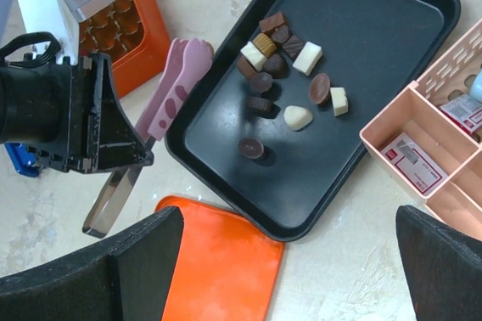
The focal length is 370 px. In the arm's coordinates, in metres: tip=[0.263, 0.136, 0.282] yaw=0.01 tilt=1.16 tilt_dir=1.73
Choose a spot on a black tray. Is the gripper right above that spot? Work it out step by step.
Black tray: at (378, 16)
Where the gripper would land: (372, 244)
Error right in the image ≈ 0.024 m
Error up in the image ≈ 0.272 m
Image right, in the arm's axes = (cos(yaw), sin(yaw)) = (cos(0.01), sin(0.01)) = (1.000, 0.010)
Image up, in the arm's axes = (-sin(yaw), cos(yaw)) = (-0.010, 1.000)
Move = error right × image right + error up × image up = 0.024 × (1.000, 0.010) + 0.272 × (-0.010, 1.000) = (0.021, 0.272) m
Goal = tip + move = (0.263, 0.136) + (0.021, 0.272) = (0.284, 0.408) m
Distance to move = √(0.021² + 0.272²) = 0.273 m
Lined up (within 0.02 m)? 0.273 ≥ 0.02, so no
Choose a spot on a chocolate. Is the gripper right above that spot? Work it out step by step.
Chocolate: at (294, 45)
Where the gripper would land: (372, 244)
Error right in the image ≈ -0.080 m
Error up in the image ≈ 0.244 m
Image right, in the arm's axes = (cos(yaw), sin(yaw)) = (cos(0.01), sin(0.01)) = (1.000, 0.010)
Image up, in the arm's axes = (-sin(yaw), cos(yaw)) = (-0.010, 1.000)
Move = error right × image right + error up × image up = -0.080 × (1.000, 0.010) + 0.244 × (-0.010, 1.000) = (-0.082, 0.243) m
Goal = tip + move = (0.263, 0.136) + (-0.082, 0.243) = (0.181, 0.379) m
Distance to move = √((-0.082)² + 0.243²) = 0.256 m
Lined up (within 0.02 m)? 0.256 ≥ 0.02, so no
